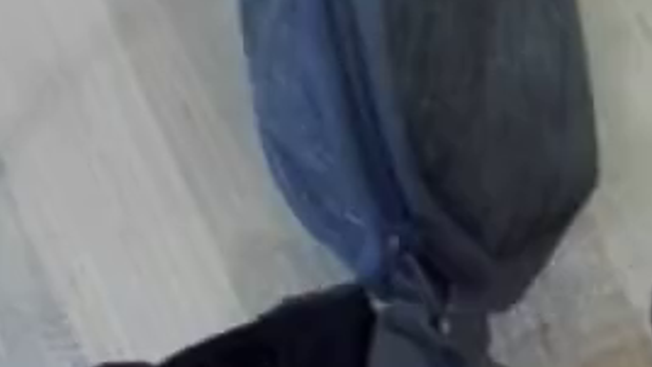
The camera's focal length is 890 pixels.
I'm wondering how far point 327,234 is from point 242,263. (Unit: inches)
Approx. 1.5 inches
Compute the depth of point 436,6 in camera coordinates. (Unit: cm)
Approx. 16.5 centimeters
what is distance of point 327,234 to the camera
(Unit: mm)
Approx. 219 millimeters
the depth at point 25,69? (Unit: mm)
Approx. 283 millimeters
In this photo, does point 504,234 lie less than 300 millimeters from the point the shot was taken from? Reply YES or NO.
YES
